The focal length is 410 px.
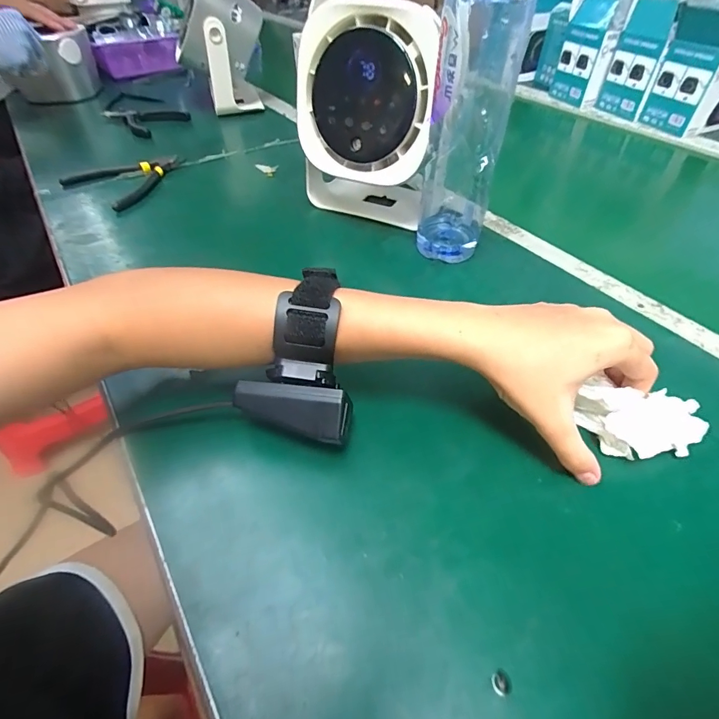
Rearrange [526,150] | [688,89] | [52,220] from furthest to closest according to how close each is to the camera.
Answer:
[526,150]
[688,89]
[52,220]

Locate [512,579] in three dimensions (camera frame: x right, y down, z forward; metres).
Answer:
(0.081, 0.116, 0.216)

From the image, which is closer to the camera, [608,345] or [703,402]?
[608,345]

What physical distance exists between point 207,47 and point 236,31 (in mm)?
60

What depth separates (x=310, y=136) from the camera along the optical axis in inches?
16.41

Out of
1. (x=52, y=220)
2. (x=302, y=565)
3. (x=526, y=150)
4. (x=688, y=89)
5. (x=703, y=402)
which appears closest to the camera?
(x=302, y=565)

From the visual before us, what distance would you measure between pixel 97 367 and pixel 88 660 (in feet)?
1.23

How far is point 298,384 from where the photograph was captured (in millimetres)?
243

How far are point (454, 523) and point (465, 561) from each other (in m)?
0.02

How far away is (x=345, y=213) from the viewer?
0.48 meters

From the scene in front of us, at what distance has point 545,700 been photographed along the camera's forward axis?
0.18 meters

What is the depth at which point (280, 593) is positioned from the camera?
21.0cm

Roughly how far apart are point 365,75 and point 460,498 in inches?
14.29

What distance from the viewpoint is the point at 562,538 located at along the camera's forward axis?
229mm

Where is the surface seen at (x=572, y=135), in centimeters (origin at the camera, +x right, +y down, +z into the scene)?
(39.4, -41.4, 75.9)

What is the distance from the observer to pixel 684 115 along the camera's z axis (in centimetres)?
63.3

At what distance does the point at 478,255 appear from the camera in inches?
16.45

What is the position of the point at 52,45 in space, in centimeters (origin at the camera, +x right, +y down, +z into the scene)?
(-54.3, -55.7, 72.6)

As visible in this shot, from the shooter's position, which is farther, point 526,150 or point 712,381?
point 526,150

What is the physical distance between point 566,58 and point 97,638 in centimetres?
109.2

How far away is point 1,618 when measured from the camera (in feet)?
1.30

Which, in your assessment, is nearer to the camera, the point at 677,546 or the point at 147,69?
the point at 677,546

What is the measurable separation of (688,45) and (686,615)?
2.560 ft
